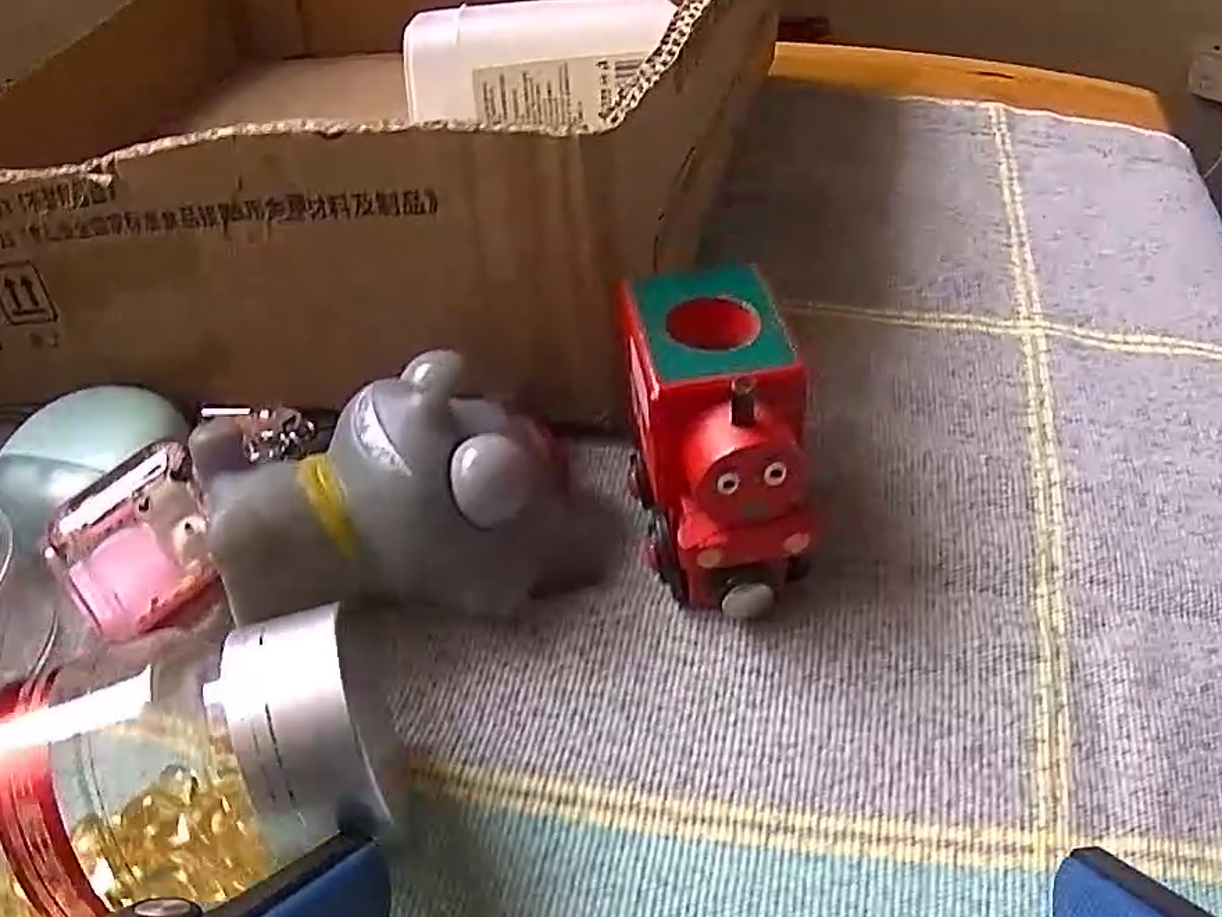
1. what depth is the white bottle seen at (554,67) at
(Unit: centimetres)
About 27.1 centimetres
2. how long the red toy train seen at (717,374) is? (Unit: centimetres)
About 6.6 centimetres
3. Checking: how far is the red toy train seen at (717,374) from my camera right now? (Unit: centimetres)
About 17.5 centimetres
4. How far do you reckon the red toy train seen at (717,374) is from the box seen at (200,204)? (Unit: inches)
About 4.9 inches
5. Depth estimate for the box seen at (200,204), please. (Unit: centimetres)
About 19.4 centimetres
